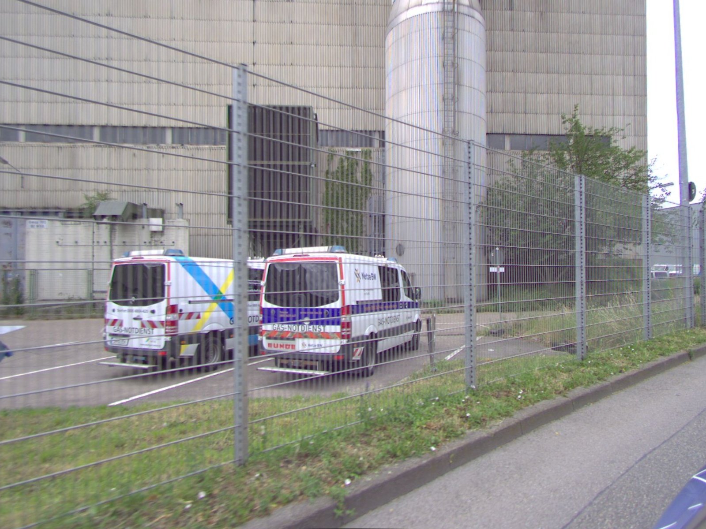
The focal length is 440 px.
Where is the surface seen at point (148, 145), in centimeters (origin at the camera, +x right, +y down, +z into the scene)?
(-112, -63, 240)

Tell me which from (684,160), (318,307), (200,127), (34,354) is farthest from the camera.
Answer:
(34,354)

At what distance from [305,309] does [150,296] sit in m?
5.71

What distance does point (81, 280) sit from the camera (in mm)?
2192

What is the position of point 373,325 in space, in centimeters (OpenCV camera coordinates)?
(41, 117, 874)

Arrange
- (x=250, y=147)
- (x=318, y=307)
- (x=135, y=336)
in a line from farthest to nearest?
(x=135, y=336), (x=318, y=307), (x=250, y=147)

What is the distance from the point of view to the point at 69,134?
218 cm

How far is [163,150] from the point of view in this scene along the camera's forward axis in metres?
2.49

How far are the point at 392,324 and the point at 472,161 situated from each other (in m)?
5.99

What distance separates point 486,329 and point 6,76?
597 inches

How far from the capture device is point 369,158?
11.5ft

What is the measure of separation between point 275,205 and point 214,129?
71.1 feet

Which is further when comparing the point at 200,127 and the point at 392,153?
the point at 392,153

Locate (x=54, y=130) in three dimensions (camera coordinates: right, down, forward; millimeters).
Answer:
(-1453, -627, 2130)

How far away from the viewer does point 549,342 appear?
13.0 m

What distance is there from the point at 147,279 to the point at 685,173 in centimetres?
1105

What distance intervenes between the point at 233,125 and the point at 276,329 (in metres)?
5.94

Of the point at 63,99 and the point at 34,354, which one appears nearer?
the point at 63,99

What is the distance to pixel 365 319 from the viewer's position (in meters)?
8.43

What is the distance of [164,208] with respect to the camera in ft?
102

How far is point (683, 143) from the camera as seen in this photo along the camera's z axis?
941 cm

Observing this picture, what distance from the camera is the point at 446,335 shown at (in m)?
14.6

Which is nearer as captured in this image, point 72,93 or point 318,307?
point 72,93
